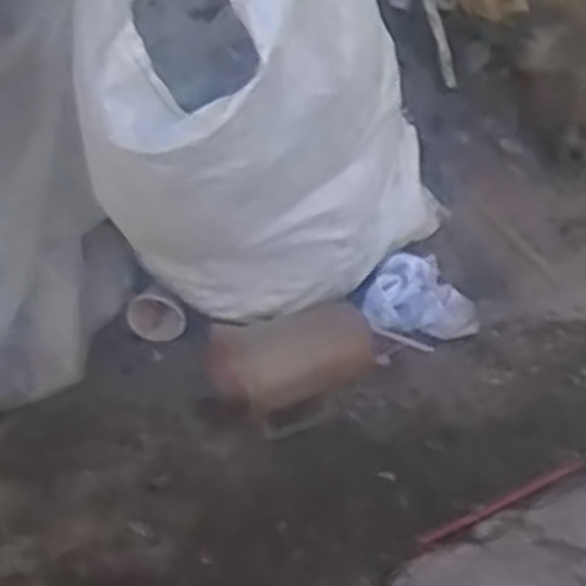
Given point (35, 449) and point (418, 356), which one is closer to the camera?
point (35, 449)

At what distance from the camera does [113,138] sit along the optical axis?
949 millimetres

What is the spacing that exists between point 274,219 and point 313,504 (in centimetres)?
35.0

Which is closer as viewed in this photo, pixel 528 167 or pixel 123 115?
pixel 123 115

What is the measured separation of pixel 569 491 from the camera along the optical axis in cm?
122.3

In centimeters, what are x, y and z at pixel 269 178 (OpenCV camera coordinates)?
(-2.5, -12.3, 109.0)

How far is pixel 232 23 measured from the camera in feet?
3.548

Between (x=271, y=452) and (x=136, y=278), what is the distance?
13.52 inches

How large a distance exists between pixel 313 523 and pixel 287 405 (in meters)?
0.186

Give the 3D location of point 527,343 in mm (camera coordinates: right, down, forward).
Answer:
(348, 76, 1511)

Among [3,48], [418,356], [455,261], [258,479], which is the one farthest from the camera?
[455,261]

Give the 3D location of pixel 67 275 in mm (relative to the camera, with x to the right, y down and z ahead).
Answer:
(-308, -24, 1361)

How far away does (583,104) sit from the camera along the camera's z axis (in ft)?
5.932

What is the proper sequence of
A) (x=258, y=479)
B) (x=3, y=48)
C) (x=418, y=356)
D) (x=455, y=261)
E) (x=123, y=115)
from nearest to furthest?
(x=123, y=115), (x=3, y=48), (x=258, y=479), (x=418, y=356), (x=455, y=261)

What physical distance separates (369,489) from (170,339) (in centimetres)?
40.8

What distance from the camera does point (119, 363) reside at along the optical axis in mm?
1401

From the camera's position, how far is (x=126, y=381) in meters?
1.404

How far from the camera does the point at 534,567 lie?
3.577 feet

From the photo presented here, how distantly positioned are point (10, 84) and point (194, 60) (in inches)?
10.30

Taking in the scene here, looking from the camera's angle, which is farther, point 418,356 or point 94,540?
point 418,356

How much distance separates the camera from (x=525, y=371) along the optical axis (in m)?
1.432

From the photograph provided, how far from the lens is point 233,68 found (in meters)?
1.117

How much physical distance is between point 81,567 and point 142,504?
5.72 inches
